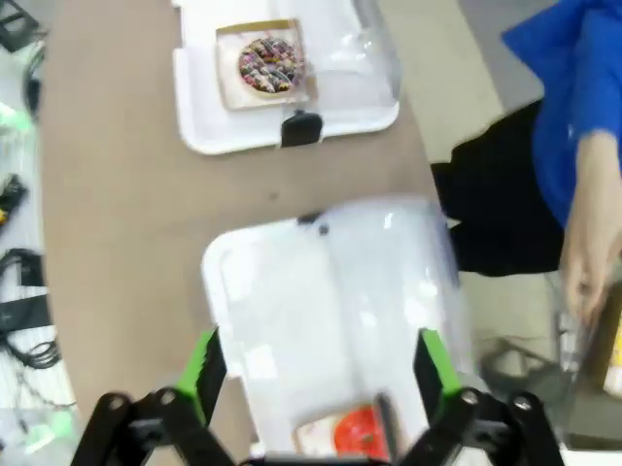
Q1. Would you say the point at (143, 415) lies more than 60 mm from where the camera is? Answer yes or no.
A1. yes

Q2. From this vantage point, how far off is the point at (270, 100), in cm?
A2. 44.9

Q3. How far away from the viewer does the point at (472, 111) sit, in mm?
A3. 1569

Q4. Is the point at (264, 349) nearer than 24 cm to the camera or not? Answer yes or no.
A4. no

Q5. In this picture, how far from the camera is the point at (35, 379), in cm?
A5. 50.5

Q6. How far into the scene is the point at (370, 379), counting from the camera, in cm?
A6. 45.1

